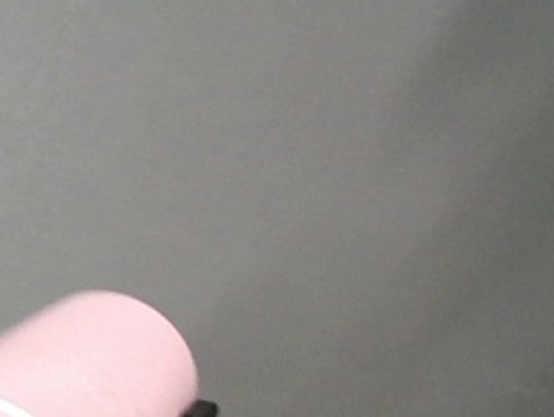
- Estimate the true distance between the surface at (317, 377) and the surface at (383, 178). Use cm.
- Approximately 19 centimeters.
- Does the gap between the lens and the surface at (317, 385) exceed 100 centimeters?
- No.
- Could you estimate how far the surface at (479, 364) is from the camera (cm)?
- 67 centimeters or so.
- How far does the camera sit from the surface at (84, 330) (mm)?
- The camera is 235 millimeters from the surface at (84, 330).
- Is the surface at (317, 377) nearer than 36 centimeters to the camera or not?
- No.
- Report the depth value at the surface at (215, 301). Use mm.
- Around 657 millimeters.
